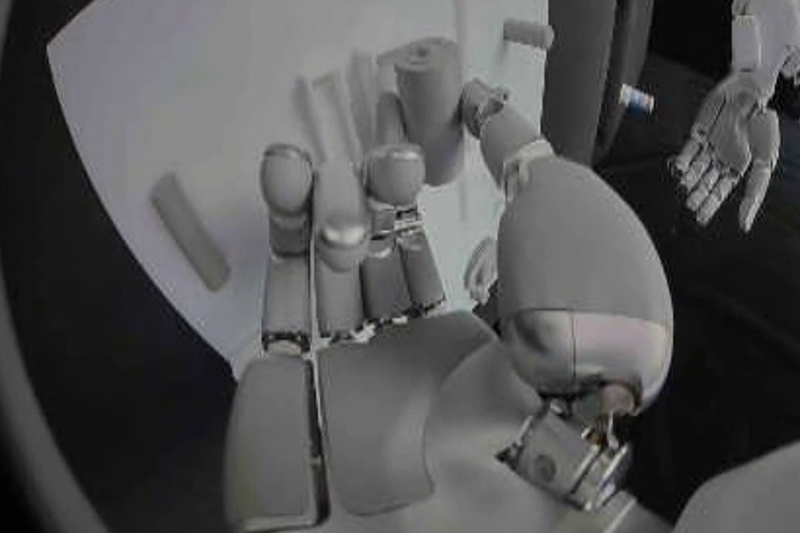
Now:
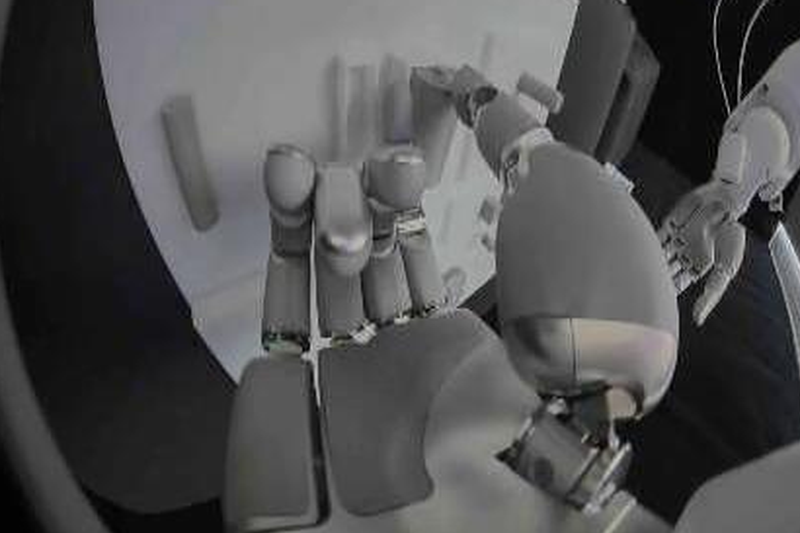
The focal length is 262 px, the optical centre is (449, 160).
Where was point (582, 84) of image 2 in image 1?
[576, 15]
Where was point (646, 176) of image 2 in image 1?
[665, 86]
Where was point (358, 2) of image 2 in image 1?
[311, 14]
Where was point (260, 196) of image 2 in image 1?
[267, 236]
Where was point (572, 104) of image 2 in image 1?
[569, 37]
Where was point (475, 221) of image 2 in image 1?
[494, 186]
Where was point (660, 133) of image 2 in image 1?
[669, 39]
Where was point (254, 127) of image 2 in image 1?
[243, 175]
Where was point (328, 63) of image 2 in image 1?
[298, 85]
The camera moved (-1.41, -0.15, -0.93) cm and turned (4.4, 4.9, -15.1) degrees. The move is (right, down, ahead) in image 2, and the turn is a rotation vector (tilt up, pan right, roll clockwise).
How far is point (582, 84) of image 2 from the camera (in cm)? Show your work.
Match in image 1: (576, 15)
Lens distortion: too large to triangulate
Depth by eye ≈ 38.8 cm
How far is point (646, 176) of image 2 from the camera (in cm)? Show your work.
Match in image 1: (665, 86)
Lens distortion: too large to triangulate
Depth by eye ≈ 211.2 cm
